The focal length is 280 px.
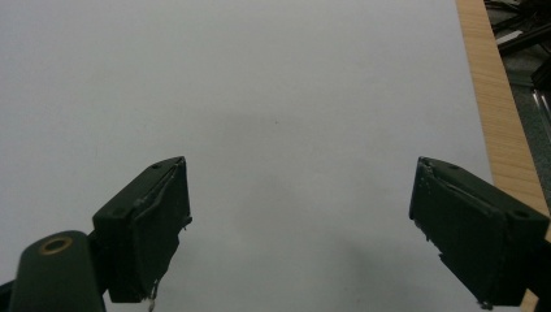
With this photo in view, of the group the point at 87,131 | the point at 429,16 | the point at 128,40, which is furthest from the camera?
the point at 429,16

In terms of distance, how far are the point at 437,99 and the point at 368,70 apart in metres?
0.05

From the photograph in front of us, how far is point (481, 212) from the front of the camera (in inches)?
2.70

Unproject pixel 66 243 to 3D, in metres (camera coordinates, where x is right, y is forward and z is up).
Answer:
(-0.045, 0.060, -0.019)

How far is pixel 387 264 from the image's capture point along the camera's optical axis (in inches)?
5.00

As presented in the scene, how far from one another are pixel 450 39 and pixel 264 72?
5.81 inches

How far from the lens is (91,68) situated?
7.50 inches

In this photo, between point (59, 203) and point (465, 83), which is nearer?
point (59, 203)

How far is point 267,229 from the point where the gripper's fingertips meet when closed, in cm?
3.7

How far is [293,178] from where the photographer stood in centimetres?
14.8

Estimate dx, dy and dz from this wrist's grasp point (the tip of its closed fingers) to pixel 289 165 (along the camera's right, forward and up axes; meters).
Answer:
(-0.001, 0.040, 0.001)

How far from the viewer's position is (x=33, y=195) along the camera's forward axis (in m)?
0.14

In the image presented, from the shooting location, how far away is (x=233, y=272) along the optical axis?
12.2 cm

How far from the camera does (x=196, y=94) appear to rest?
7.03 inches

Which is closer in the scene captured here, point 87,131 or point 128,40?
point 87,131

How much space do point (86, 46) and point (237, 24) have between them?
11.1 centimetres

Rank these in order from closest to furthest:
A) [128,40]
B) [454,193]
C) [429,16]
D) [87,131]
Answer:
[454,193] → [87,131] → [128,40] → [429,16]

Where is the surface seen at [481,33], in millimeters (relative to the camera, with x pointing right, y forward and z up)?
(187, 254, 111)

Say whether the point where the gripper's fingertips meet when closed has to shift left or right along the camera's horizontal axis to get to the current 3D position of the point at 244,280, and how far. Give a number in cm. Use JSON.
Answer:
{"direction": "left", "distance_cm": 2.2}

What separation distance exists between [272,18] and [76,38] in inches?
5.85

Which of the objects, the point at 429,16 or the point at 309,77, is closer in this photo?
the point at 309,77

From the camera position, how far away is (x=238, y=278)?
0.12 m

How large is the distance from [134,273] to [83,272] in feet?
0.05

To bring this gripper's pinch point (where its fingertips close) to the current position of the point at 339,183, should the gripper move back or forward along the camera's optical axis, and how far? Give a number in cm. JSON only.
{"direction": "forward", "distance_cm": 3.5}

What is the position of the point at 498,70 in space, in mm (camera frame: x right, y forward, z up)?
(179, 224, 68)

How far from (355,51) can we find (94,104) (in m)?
0.18

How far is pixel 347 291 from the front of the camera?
12.0 centimetres
